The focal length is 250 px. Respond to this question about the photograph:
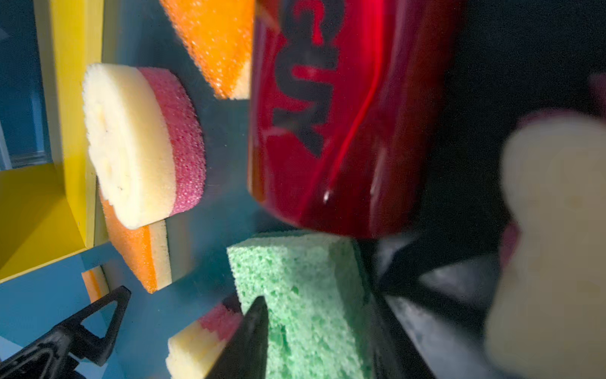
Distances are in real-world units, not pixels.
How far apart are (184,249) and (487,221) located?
8.86 inches

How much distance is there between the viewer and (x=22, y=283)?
0.669 metres

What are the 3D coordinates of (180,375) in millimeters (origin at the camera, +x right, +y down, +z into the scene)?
(-81, 114, 186)

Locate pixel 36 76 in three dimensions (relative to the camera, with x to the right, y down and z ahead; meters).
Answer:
(-0.560, -0.223, 0.535)

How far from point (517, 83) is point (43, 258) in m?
0.676

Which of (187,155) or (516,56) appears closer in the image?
(516,56)

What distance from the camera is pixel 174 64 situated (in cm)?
16.0

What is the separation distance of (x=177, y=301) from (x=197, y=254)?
3.71 inches

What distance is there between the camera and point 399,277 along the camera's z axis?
100 mm

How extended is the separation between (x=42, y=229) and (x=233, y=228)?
548 mm

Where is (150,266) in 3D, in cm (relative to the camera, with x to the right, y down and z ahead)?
(-13.9, 6.4, 24.8)

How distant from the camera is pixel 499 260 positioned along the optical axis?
7.6cm

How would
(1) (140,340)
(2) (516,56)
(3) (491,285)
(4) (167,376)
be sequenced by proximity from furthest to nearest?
(1) (140,340) > (4) (167,376) > (3) (491,285) > (2) (516,56)

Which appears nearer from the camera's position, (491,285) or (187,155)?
(491,285)

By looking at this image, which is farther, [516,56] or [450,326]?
[450,326]

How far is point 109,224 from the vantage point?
299 millimetres

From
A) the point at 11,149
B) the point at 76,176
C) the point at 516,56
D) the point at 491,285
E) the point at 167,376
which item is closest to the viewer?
the point at 516,56

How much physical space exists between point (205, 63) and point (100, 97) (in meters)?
0.091

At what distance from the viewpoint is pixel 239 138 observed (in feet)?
0.455

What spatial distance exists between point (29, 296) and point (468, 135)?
0.960 metres

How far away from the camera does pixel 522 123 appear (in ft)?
0.201

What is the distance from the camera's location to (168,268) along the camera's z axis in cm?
26.3

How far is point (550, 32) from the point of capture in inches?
2.09
